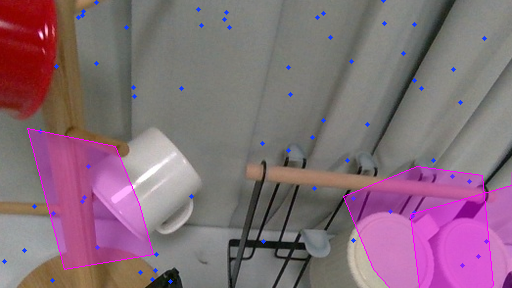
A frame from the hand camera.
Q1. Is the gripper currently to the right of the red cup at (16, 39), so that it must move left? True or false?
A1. True.

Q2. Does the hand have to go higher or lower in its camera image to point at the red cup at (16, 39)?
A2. up

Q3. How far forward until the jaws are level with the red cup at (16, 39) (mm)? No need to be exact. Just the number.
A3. 95

